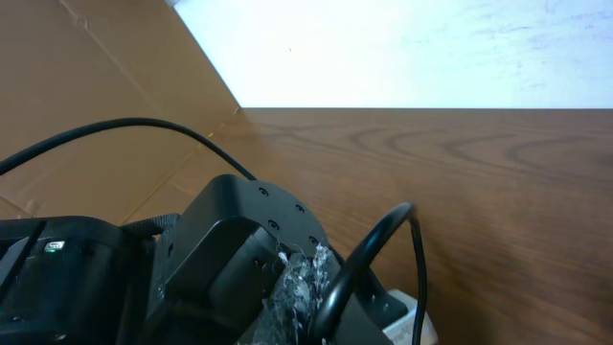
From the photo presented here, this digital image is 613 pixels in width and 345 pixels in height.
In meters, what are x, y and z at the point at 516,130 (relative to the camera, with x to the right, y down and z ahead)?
(0.331, -0.063, 0.479)

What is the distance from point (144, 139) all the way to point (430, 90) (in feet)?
2.37

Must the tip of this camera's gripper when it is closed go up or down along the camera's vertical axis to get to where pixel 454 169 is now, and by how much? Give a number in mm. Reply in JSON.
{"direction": "up", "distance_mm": 38}

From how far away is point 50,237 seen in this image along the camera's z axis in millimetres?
149

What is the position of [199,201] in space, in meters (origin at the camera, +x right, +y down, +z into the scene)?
(-0.051, 0.015, 0.151)

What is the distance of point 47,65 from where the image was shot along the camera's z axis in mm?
681

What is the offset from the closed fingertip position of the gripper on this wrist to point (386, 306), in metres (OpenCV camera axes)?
(0.053, 0.051, 0.102)

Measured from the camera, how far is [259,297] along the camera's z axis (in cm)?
14.6

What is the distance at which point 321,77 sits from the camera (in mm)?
722

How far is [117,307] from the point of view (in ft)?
0.50

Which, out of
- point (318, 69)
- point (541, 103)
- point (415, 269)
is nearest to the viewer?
point (415, 269)

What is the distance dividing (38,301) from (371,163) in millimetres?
507

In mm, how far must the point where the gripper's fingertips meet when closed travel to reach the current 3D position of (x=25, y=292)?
118

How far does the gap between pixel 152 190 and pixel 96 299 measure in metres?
0.81

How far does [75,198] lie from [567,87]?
3.309 ft

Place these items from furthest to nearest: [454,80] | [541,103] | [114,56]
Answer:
[114,56], [454,80], [541,103]

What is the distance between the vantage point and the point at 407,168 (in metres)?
0.52

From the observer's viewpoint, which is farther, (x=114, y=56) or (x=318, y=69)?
(x=114, y=56)

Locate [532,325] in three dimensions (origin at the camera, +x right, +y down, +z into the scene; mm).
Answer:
(228, 154, 307)

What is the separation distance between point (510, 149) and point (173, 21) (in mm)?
863

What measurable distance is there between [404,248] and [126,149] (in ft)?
2.42

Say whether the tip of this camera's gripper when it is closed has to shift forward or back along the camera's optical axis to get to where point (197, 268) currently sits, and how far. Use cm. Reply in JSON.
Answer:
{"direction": "forward", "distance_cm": 4.3}

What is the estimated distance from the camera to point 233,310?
0.15 meters

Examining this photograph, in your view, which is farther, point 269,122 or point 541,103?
point 269,122

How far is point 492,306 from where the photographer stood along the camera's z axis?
33.3cm

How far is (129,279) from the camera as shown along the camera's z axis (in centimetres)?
16.8

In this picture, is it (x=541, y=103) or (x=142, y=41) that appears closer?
(x=541, y=103)
